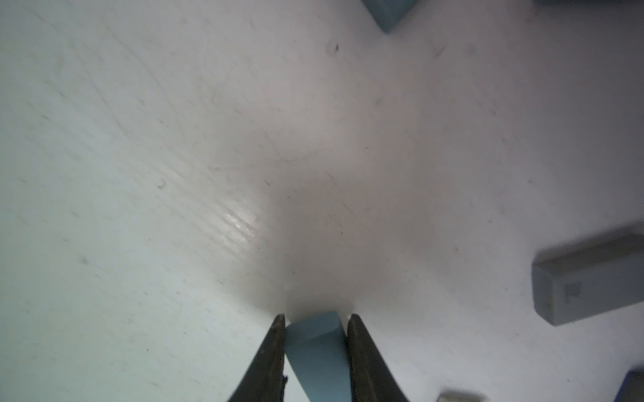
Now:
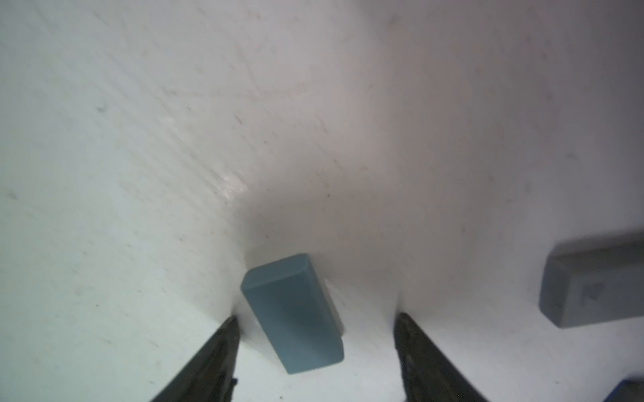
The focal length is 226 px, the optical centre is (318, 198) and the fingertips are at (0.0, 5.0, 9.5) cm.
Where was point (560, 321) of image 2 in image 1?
[553, 320]
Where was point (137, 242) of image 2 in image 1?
[184, 288]
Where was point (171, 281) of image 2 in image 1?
[213, 321]
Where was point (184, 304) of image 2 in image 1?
[224, 341]
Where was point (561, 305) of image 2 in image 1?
[550, 305]
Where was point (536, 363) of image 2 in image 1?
[544, 361]
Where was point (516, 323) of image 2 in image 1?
[516, 326]
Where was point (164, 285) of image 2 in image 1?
[207, 325]
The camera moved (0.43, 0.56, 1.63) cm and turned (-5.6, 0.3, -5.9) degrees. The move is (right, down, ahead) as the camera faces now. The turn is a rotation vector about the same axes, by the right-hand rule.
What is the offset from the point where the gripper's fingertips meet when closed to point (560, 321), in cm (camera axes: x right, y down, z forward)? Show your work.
In image 1: (553, 320)
Lens distortion: small
With the camera's turn undone = (553, 320) rotated by (5.6, -0.3, 5.9) degrees = (527, 314)
Parallax in x = 527 - 560 = -33 px
Pixels from centre = 527 - 318 = 209 px
Depth = (focal length · move right - pixels from centre · move ahead) / parallax = (226 · 0.43 - 209 · 1.63) / (-33) = (97.18 - 340.67) / (-33) = -243.49 / (-33) = 7.4 cm
Right of the camera ≈ 7.9 cm
Down from the camera ≈ 3.8 cm
From the fingertips = (right, down, depth) - fingertips = (7.9, 3.8, 7.4) - (0.0, 5.0, 9.5) = (7.9, -1.2, -2.1) cm
Would closing now pinch that exact spot? no
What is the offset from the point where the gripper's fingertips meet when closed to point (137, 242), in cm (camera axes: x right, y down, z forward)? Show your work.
In image 1: (184, 288)
Lens distortion: small
With the camera's turn undone = (184, 288) rotated by (5.6, -0.3, 5.9) degrees = (179, 250)
Parallax in x = 179 - 137 = 42 px
Pixels from centre = 179 - 318 = -139 px
Depth = (focal length · move right - pixels from centre · move ahead) / parallax = (226 · 0.43 - (-139) · 1.63) / 42 = (97.18 - (-226.57)) / 42 = 323.75 / 42 = 7.7 cm
Right of the camera = (x - centre x) · depth / focal length = (137 - 318) · 7.7 / 226 = -6.2 cm
Down from the camera = (y - centre y) · depth / focal length = (242 - 198) · 7.7 / 226 = 1.5 cm
From the fingertips = (right, down, depth) - fingertips = (-6.2, 1.5, 7.7) - (0.0, 5.0, 9.5) = (-6.2, -3.5, -1.8) cm
Would closing now pinch that exact spot? no
